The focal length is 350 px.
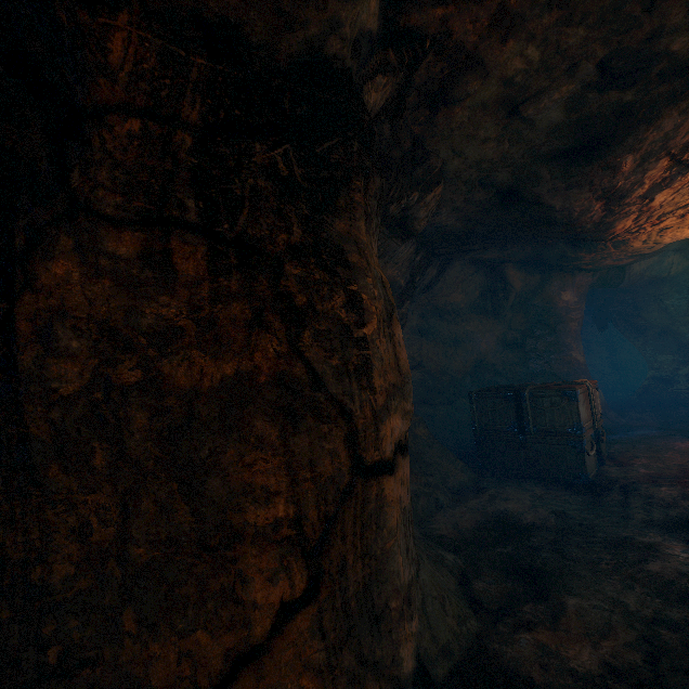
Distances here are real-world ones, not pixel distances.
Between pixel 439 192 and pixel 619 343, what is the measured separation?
21.7 metres

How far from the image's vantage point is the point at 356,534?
6.77 feet

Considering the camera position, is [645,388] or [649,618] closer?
[649,618]

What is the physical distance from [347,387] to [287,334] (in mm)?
486

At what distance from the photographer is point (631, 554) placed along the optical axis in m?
3.81

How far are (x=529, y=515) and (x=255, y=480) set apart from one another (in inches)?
194

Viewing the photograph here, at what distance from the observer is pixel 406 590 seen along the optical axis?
2391mm

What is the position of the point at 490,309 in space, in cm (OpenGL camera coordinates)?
(466, 113, -1108)

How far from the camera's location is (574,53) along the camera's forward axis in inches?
133

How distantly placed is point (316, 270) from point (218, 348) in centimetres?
79

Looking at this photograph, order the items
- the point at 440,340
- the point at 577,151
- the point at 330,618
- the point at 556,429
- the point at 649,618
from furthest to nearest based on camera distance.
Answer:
the point at 440,340 > the point at 556,429 > the point at 577,151 > the point at 649,618 > the point at 330,618

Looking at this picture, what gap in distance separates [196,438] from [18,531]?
1286 millimetres

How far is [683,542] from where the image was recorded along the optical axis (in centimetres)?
399

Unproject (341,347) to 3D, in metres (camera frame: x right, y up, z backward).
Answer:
(-0.02, -0.02, -2.18)

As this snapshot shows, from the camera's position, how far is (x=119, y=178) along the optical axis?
2.06 metres

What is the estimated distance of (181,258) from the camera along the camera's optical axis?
6.83 ft

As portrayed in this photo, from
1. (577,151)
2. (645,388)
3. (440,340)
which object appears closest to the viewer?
(577,151)

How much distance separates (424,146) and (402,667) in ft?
16.9

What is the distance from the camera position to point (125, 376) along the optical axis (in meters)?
2.07

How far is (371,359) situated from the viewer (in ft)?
7.54

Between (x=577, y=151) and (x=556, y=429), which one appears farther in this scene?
(x=556, y=429)

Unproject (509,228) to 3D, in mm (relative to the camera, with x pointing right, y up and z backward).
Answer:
(3355, 2366, -7033)

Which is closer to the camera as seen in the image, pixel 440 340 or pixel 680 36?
pixel 680 36
